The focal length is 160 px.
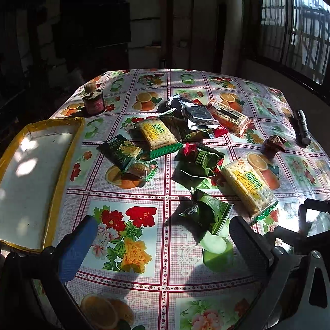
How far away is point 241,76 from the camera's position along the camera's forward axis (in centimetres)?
166.0

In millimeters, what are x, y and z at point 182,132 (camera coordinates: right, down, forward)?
(34, -64, 300)

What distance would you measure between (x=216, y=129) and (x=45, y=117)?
1.605 metres

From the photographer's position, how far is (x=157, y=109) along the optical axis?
15.75 inches

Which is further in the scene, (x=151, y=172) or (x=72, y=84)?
(x=72, y=84)

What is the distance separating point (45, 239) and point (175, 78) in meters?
0.547

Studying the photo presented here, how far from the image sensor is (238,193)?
213 millimetres

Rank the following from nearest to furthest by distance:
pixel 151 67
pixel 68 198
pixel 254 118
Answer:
pixel 68 198
pixel 254 118
pixel 151 67

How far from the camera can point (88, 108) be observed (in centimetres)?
37.4

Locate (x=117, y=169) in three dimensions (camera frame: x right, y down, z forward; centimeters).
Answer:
(-7.9, 0.8, 25.3)

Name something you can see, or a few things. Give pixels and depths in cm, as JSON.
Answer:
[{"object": "flowered tablecloth", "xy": [139, 254], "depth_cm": 16.0}]

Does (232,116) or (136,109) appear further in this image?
(136,109)

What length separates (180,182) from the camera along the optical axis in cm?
23.6

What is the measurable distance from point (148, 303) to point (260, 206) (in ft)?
0.621

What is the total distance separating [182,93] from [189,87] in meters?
0.042

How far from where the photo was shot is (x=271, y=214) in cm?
19.2

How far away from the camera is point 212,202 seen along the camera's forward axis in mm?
176

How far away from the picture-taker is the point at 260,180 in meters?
0.212
